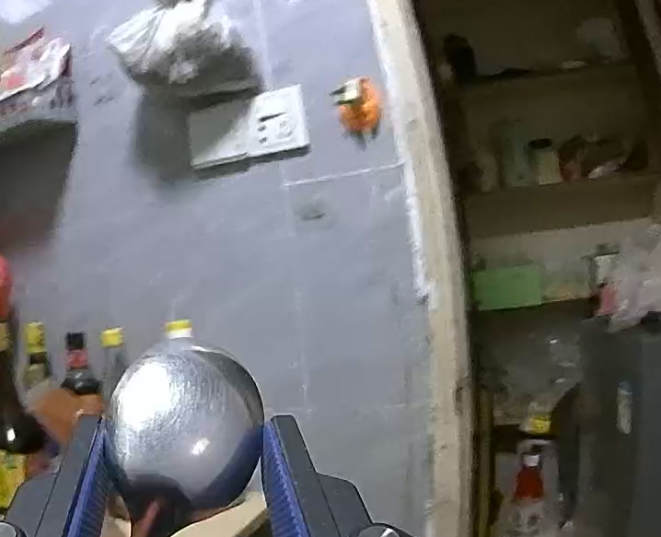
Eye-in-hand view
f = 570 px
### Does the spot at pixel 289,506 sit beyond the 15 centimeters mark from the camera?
no

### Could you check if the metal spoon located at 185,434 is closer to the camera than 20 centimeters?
yes

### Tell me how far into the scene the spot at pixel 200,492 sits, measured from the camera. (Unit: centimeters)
10.2 centimeters, roughly.

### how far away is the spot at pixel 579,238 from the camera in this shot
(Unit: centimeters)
Roughly 185.7 centimeters from the viewpoint.

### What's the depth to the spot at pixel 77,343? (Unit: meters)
About 0.785 meters from the camera.

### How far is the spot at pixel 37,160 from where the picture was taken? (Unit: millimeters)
Close to 874 millimeters.

